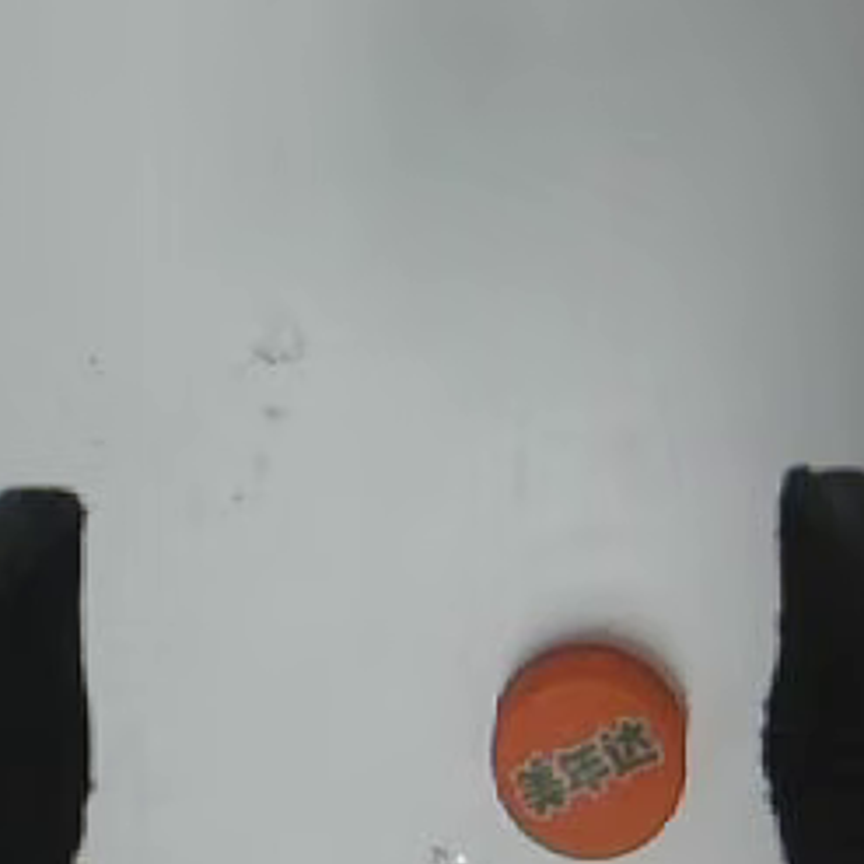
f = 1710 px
To pick up the cap at pixel (x=585, y=757), how wide is it across?
1) 1.6 centimetres
2) 0.9 centimetres
3) 2.9 centimetres
3)
How far into the scene is the cap at pixel (x=585, y=757), counting from the camera?
1) 25.4 centimetres
2) 47.0 centimetres
3) 13.8 centimetres
1)
